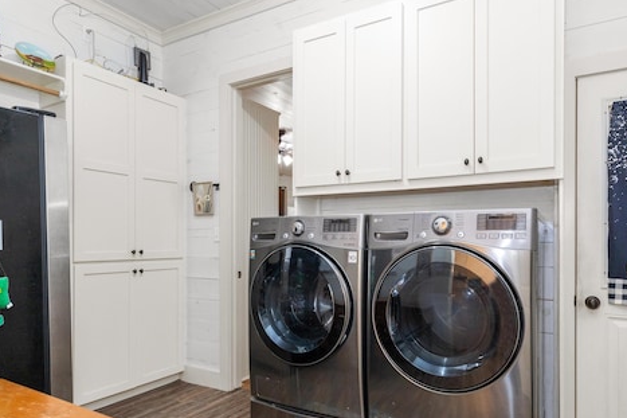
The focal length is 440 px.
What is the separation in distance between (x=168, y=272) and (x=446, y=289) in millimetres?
2298

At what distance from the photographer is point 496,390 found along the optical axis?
5.10 ft

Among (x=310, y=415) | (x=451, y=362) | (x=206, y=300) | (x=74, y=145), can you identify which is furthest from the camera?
(x=206, y=300)

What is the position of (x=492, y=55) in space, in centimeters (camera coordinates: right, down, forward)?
(79, -67, 196)

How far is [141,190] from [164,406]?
1.50 meters

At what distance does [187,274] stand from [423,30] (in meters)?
2.44

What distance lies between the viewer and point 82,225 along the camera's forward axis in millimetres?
2729

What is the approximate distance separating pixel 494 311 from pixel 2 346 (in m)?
2.00

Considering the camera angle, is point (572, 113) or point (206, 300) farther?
point (206, 300)

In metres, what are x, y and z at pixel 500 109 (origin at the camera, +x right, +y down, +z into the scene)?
(0.81, -0.43, 1.93)

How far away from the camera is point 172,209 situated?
3362mm

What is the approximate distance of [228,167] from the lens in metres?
3.30

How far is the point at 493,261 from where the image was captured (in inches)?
62.5

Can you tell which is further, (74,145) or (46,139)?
(74,145)

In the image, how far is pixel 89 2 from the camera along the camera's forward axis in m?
3.18

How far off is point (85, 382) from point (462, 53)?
2.83m

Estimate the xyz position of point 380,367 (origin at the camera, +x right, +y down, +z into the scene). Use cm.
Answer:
(28, 67, 180)

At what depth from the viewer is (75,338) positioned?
2642mm

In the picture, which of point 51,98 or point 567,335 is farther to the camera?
point 51,98

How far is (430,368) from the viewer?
1681 mm

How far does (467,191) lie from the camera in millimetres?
2317

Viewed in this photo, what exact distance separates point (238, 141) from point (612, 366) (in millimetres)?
2704

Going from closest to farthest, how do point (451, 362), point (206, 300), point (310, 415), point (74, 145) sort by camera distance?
point (451, 362) < point (310, 415) < point (74, 145) < point (206, 300)
